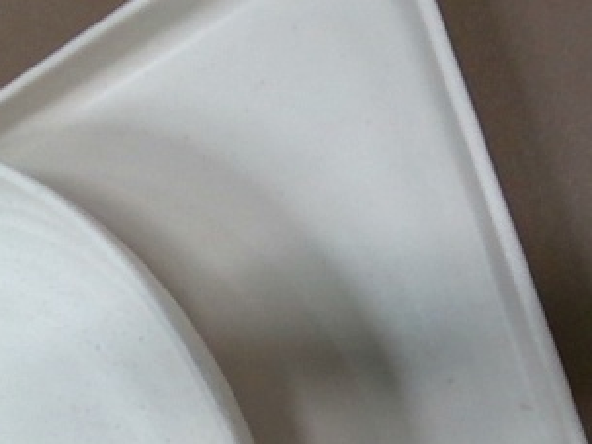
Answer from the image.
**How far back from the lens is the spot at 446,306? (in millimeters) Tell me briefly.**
151 millimeters from the camera.

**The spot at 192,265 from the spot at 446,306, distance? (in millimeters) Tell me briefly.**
Roughly 63 millimeters in a straight line.

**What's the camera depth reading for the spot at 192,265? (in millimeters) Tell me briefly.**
About 182 millimeters.

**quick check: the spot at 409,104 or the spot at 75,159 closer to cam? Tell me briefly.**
Should be the spot at 409,104.

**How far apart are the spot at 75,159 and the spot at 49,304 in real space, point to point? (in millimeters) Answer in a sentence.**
I get 42 millimeters.

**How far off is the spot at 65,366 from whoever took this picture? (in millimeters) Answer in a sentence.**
It's roughly 175 millimeters from the lens.

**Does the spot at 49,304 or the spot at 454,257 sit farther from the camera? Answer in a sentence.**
It would be the spot at 49,304.

